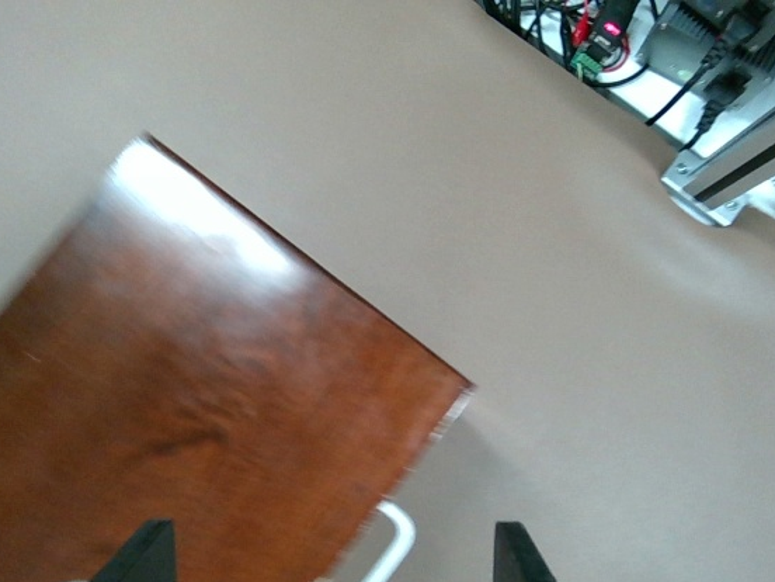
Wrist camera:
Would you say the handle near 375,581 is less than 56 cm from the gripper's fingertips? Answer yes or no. Yes.
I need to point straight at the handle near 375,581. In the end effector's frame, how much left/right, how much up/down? Right by 1.7 cm, down by 19.0 cm.
